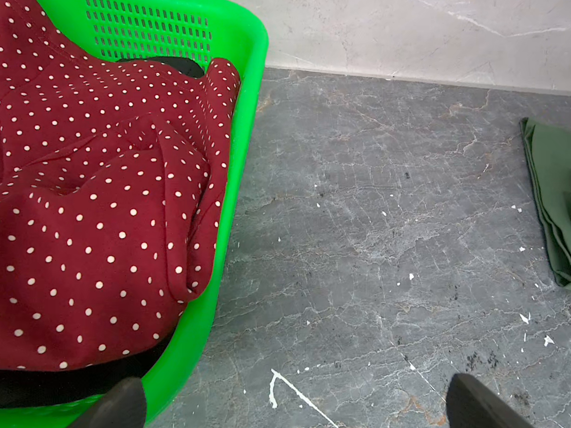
Input: In this picture, how far from the camera is point column 2, row 264? Use a full sentence.
Output: Point column 2, row 264 lies at roughly 15.8 cm from the camera.
Input: What distance separates point column 519, row 301 from the camera? Use a full sentence.
Output: Along the camera's viewing axis, point column 519, row 301 is 29.4 cm out.
Input: If you stretched a string from point column 196, row 24 straight to point column 519, row 301, how long would it be? Use a full sentence.
Output: The Euclidean distance from point column 196, row 24 to point column 519, row 301 measures 43.0 cm.
Input: Please verify whether the lens is less than 20 cm from point column 441, row 204. Return a boolean.
Output: False
